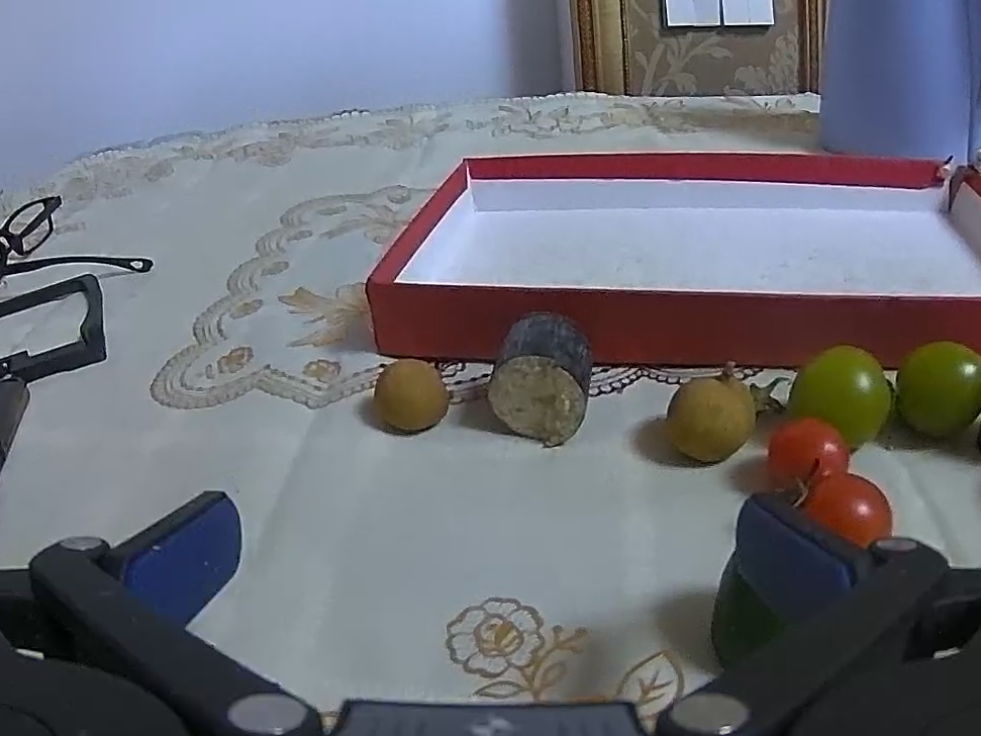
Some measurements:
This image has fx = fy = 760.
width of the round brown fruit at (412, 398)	1.0 inches
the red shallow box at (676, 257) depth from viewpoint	15.0 inches
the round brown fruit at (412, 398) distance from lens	10.3 inches
